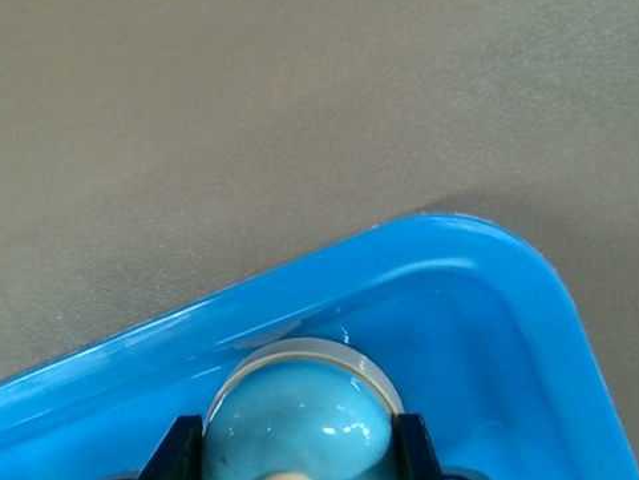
Is the spot at (368,39) less than 100 millimetres away from where the picture was taken? Reply YES or NO. NO
Measure the spot at (545,190) to the spot at (368,39), straight line. 72 millimetres
Camera distance of the spot at (441,251)? 130 millimetres
What's the distance to the spot at (263,154) from the camera position? 168 millimetres
For this image, determine the depth of the spot at (512,45). 154 millimetres
Report the depth value at the spot at (553,209). 156 millimetres
Tell me the distance from the viewpoint to the spot at (545,190). 156 millimetres
Let me know whether the spot at (435,125) is farther from the camera than 100 millimetres. Reply YES or NO. YES
